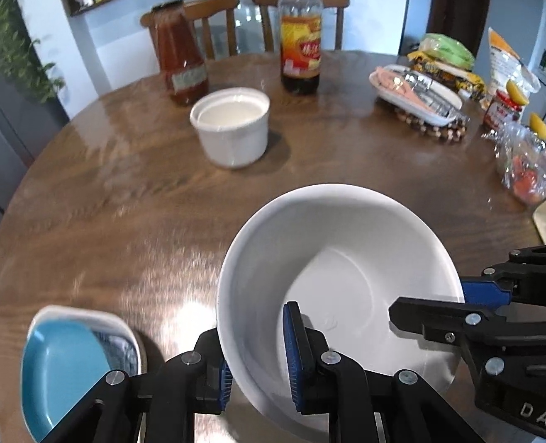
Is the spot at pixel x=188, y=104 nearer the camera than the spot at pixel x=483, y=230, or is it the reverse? The spot at pixel x=483, y=230.
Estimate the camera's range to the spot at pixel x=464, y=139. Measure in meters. 0.326 m.
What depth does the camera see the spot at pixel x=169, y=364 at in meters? 0.069 m.
